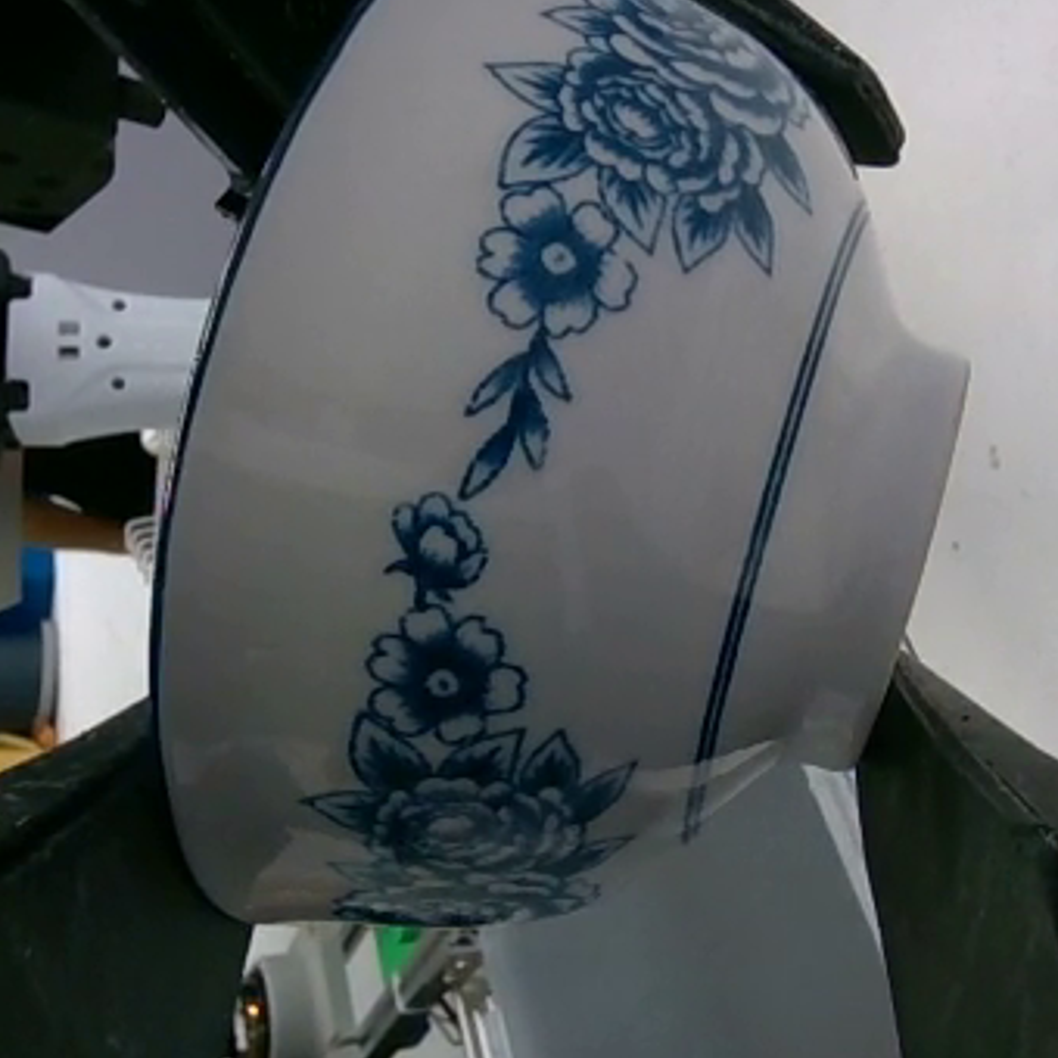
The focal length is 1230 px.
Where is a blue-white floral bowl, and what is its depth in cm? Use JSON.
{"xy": [571, 430], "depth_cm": 9.6}
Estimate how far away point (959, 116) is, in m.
0.51
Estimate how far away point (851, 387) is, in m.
0.11
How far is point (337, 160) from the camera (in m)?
0.10
